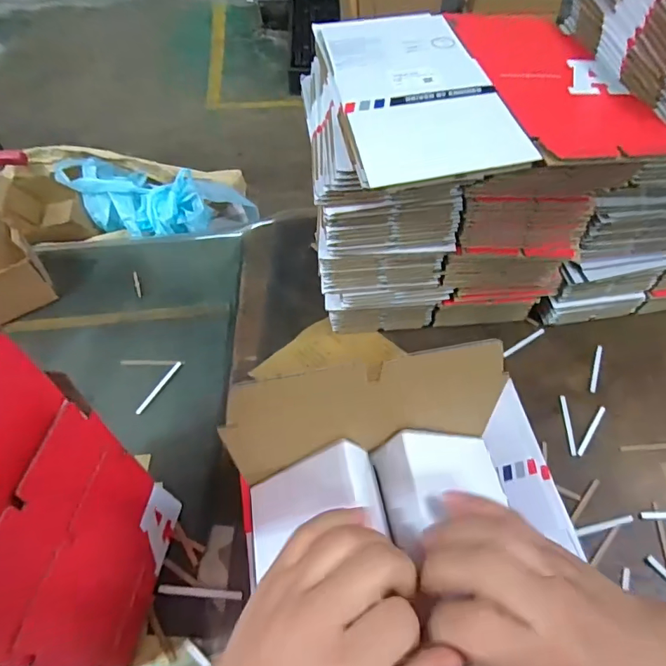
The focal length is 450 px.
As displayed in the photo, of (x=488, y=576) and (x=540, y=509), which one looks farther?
(x=540, y=509)

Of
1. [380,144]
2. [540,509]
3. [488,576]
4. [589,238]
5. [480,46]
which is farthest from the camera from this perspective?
[589,238]

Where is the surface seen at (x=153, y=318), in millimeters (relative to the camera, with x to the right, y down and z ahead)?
(-302, -25, 814)

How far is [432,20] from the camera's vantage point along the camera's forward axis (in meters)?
0.577

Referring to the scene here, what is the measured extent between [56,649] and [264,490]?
25.1cm

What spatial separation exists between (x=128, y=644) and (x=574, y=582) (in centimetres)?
48.4

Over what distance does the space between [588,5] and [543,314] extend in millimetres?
453

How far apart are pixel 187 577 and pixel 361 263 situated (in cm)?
43.6

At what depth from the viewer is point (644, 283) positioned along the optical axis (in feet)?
2.234

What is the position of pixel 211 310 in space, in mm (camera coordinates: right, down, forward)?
(-204, -40, 808)

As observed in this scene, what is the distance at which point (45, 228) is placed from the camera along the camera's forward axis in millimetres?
1164

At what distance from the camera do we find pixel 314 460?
293 mm

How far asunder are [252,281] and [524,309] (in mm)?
486

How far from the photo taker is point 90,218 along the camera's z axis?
106.2cm

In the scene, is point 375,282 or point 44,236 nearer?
point 375,282

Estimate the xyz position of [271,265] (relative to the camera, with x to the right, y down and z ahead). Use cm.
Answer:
(-10.9, -12.6, 85.1)

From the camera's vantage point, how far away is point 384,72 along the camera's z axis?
0.508 meters

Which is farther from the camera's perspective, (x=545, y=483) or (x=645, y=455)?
(x=645, y=455)

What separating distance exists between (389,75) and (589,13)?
1.125 ft

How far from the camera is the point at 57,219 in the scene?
3.890 feet

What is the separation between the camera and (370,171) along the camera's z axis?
415 millimetres

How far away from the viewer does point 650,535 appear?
52.5cm

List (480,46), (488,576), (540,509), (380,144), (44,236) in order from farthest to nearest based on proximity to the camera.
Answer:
(44,236), (480,46), (540,509), (380,144), (488,576)
